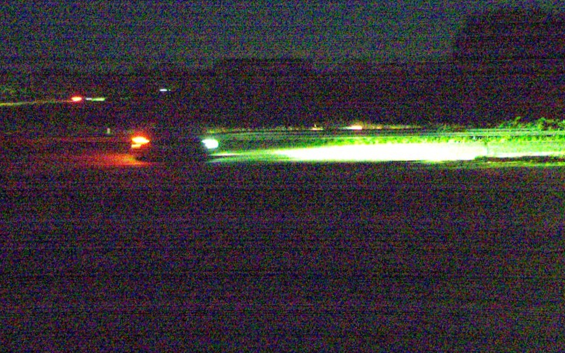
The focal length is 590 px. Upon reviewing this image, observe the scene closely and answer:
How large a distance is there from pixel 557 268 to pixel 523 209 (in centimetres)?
725

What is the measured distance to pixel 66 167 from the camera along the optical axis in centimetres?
2833

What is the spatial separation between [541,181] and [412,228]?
13.0m

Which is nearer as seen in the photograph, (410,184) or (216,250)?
(216,250)

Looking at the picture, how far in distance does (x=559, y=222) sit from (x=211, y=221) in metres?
6.96

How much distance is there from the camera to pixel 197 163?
30562mm

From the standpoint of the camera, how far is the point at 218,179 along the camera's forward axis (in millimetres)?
22222

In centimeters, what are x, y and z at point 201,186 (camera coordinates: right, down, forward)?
(-273, 31, 1981)

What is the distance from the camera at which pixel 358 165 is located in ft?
98.3

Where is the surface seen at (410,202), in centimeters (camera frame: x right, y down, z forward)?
(340, 66, 1619)

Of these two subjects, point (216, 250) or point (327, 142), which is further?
point (327, 142)

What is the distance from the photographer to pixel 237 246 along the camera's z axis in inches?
368

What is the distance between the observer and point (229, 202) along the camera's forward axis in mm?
15419

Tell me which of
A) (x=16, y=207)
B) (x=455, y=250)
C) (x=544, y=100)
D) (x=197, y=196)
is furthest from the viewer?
(x=544, y=100)

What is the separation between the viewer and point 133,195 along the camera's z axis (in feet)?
57.2

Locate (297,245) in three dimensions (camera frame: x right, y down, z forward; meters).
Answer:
(0.22, 1.04, 9.52)

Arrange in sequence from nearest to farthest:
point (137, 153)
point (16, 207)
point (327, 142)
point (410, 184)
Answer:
point (16, 207) < point (410, 184) < point (137, 153) < point (327, 142)

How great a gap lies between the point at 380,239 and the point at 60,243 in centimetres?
530

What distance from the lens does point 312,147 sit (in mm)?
39306

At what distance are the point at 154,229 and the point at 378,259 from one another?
4903mm

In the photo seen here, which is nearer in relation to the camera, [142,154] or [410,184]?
[410,184]

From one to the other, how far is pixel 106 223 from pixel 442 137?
36.8m

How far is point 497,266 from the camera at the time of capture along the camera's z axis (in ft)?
24.7
